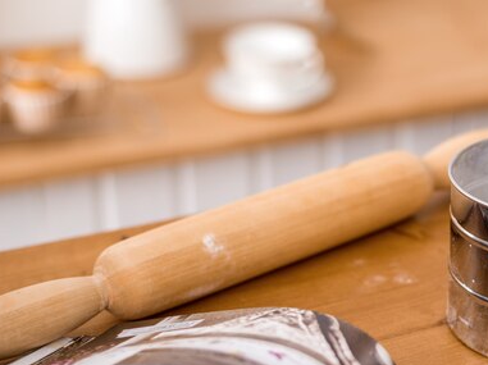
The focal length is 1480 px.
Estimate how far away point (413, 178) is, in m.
1.005
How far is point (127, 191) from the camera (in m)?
1.487
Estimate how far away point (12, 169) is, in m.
1.388
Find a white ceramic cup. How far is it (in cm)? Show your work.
Position in the image: (273, 55)
Opposite edges: (223, 48), (323, 63)
Size in pixels = √((323 - 223)² + (63 - 48)²) = 101 px
Real size ≈ 10.3 cm
Distance from the camera = focal length · real size / size in pixels = 1480 · 10.3 / 101 = 150.9 cm
